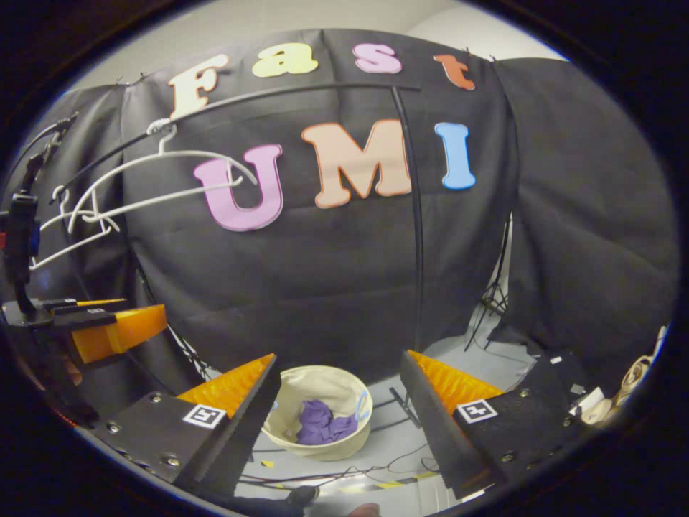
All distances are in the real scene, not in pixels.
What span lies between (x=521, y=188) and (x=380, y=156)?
2.199 ft

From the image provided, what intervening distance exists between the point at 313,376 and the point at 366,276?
424 mm

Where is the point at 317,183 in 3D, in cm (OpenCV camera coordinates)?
(-7.9, -25.3, 64.5)

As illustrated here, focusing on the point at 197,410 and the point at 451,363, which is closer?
the point at 197,410

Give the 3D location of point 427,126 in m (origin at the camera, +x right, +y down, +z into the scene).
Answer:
(0.279, -0.499, 0.612)

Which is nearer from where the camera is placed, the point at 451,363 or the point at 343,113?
the point at 343,113

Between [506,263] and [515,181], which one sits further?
[506,263]

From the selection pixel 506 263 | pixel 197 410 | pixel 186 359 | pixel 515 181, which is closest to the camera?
pixel 197 410

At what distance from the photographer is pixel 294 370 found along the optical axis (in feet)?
2.134

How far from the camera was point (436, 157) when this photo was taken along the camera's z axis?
66.1cm

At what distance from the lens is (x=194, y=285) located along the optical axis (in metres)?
0.584

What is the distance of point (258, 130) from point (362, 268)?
0.599 metres

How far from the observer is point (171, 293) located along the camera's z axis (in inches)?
21.49

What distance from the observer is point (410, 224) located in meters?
0.742

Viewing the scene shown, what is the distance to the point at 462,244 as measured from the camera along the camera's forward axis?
798 mm

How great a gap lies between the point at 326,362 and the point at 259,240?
634 mm

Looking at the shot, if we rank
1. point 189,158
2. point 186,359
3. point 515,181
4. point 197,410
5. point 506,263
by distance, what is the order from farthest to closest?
point 506,263 > point 515,181 > point 186,359 > point 189,158 > point 197,410

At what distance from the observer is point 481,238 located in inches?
32.68

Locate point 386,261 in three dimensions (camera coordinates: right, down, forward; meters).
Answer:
(0.143, 0.012, 0.771)

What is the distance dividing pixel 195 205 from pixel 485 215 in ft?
3.292

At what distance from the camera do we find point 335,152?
1.995ft

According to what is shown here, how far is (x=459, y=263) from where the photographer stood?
2.772ft

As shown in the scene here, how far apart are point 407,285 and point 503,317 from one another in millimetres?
805
